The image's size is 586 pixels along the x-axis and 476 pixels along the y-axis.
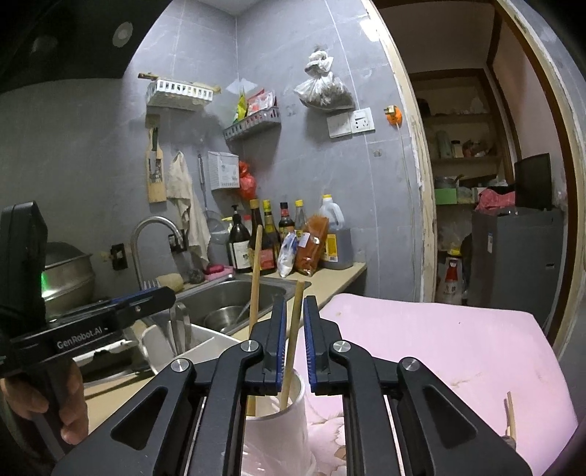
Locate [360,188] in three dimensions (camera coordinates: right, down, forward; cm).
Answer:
(23.8, -19.1, 73.1)

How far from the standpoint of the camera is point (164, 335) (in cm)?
20.4

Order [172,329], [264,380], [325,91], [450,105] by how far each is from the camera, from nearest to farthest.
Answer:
[264,380]
[172,329]
[325,91]
[450,105]

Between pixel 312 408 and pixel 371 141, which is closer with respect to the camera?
pixel 312 408

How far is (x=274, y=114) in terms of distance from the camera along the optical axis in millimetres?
812

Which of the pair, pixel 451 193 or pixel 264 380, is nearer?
pixel 264 380

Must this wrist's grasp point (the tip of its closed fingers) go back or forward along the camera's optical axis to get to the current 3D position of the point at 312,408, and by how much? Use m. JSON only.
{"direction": "forward", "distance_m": 0.082}

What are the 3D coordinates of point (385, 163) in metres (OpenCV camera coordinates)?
(0.312, -0.267, 0.662)

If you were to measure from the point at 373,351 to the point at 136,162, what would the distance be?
844 mm

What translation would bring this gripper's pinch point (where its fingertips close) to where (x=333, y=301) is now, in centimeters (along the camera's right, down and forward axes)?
(9.4, 9.0, 35.5)

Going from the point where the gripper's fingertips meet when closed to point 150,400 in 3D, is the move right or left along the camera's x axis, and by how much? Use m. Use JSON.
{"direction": "left", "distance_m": 0.044}

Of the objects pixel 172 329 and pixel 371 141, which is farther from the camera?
pixel 371 141

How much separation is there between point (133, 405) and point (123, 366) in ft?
1.247

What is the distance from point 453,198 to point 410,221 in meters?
1.186

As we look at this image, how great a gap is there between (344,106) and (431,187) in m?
0.402

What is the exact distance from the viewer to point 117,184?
0.555 m

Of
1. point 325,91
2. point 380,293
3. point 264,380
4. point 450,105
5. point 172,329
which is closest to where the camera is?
point 264,380

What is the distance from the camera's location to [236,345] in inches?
3.09

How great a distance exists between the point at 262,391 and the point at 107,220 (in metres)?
0.750

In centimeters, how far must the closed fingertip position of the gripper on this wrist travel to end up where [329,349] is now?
5.5

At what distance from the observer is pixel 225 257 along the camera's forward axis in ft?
3.030

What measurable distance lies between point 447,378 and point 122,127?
102.5 centimetres

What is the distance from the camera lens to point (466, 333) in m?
0.264

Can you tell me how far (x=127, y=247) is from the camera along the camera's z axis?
593 millimetres

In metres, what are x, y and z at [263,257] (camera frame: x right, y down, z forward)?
(-0.093, 0.043, 0.772)

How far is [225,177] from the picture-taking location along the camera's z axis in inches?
33.19

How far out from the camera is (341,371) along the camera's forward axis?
67 millimetres
